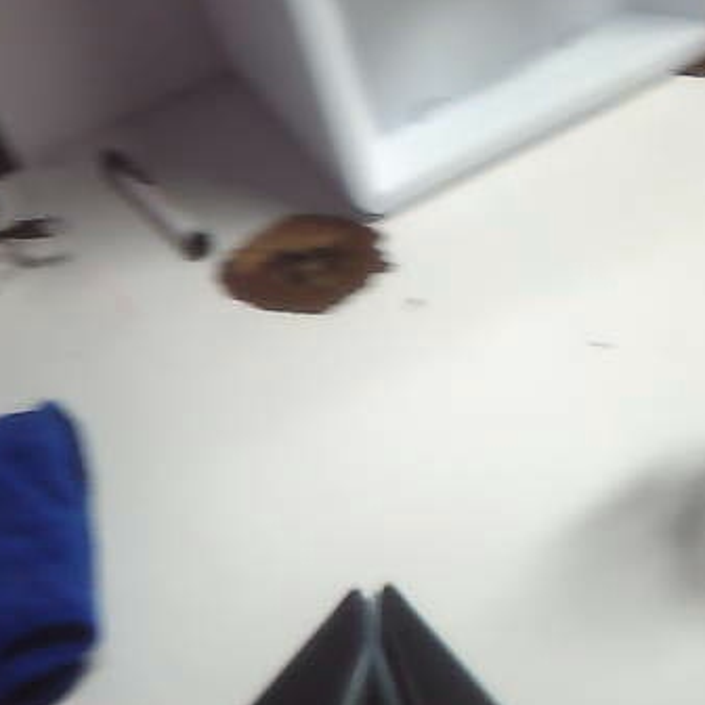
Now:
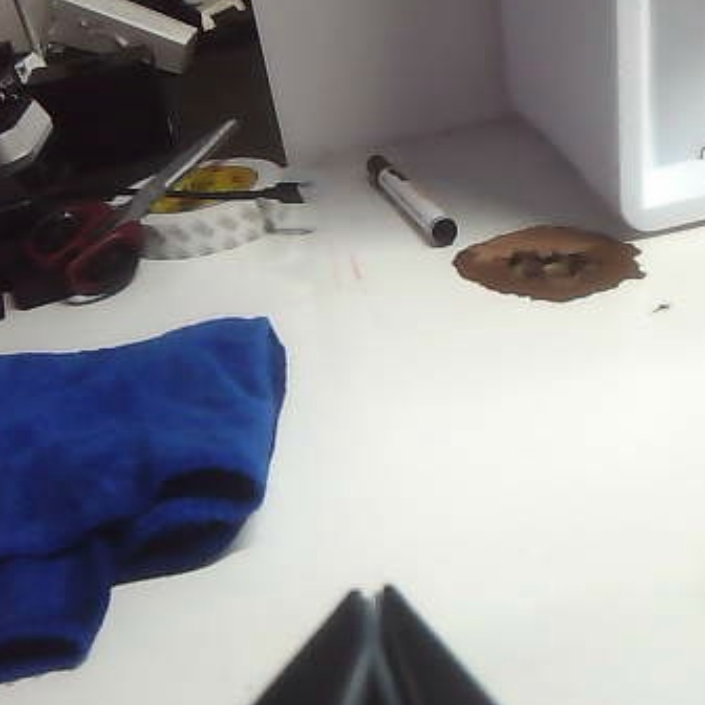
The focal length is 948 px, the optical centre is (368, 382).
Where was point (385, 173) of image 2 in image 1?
[125, 176]
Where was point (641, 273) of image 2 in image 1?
[383, 264]
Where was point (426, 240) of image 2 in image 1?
[182, 252]
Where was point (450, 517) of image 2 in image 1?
[272, 586]
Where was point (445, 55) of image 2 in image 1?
[147, 21]
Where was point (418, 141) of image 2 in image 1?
[145, 115]
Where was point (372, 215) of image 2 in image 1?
[122, 227]
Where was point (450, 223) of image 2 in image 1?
[202, 236]
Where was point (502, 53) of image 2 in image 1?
[204, 6]
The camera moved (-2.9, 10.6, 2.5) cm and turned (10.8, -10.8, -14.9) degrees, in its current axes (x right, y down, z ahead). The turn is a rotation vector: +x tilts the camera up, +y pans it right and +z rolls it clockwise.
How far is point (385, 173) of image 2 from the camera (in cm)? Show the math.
Match in image 1: (125, 176)
Lens distortion: small
Without the rotation = (125, 176) rotated by (-10.8, 10.8, 14.9) degrees = (346, 329)
Parallax in y = 329 - 173 = 156 px
Pixels from centre = 329 - 382 = -53 px
Depth = (focal length · move down - pixels from centre · move ahead) / parallax = (948 · 10.6 - (-53) · 2.5) / 156 = (10048.8 - (-132.5)) / 156 = 10181.3 / 156 = 65.3 cm
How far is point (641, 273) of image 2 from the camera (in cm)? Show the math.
Match in image 1: (383, 264)
Lens distortion: small
Without the rotation = (383, 264) rotated by (-10.8, 10.8, 14.9) degrees = (570, 473)
Parallax in y = 473 - 273 = 200 px
Pixels from centre = 473 - 382 = 91 px
Depth = (focal length · move down - pixels from centre · move ahead) / parallax = (948 · 10.6 - 91 · 2.5) / 200 = (10048.8 - 227.5) / 200 = 9821.3 / 200 = 49.1 cm
